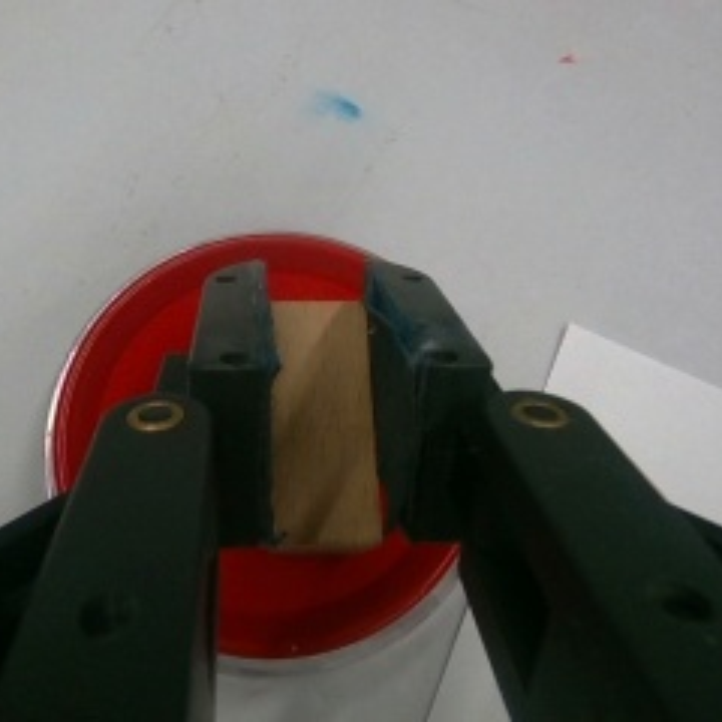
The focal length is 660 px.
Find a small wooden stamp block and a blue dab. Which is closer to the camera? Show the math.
Small wooden stamp block: pixel (323, 437), depth ≈ 9.5 cm
Blue dab: pixel (335, 103), depth ≈ 15.7 cm
Comparison: 9.5 < 15.7
Closer to the camera: small wooden stamp block
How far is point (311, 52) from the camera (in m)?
0.16
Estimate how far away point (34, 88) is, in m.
0.16
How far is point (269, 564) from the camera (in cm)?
10.7
